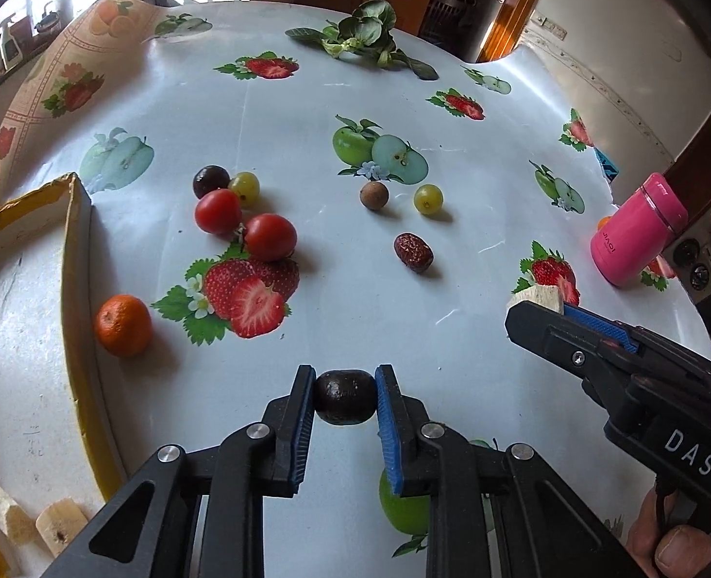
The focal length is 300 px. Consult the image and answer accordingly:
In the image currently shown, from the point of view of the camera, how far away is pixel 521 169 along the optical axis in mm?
305

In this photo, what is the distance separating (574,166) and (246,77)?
47.4cm

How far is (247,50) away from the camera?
26.2 cm

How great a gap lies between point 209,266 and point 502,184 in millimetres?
292

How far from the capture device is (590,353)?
0.265 ft

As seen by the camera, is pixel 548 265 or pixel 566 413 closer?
pixel 566 413

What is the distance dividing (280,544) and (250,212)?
212mm

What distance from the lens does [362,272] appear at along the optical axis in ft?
0.651

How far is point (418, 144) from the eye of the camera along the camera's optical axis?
0.900 ft

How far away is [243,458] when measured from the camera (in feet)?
0.208

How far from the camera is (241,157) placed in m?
0.219

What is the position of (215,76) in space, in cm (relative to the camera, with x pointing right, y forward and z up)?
(-14.8, 23.7, 23.3)

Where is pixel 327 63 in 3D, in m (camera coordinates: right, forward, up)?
(-0.031, 0.293, 0.281)

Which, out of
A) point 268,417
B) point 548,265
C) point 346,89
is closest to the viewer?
point 268,417

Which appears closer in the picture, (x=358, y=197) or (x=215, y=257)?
(x=215, y=257)

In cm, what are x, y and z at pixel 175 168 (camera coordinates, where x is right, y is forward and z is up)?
(-14.9, 20.3, 10.2)

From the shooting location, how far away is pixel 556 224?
0.274 m

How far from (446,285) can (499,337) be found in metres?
0.054

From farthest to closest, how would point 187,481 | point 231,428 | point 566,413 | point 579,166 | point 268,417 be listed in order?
1. point 579,166
2. point 566,413
3. point 231,428
4. point 268,417
5. point 187,481

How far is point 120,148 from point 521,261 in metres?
0.385

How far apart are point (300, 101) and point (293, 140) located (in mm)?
59

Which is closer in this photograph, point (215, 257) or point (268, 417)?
point (268, 417)

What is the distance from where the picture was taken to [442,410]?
0.526 feet
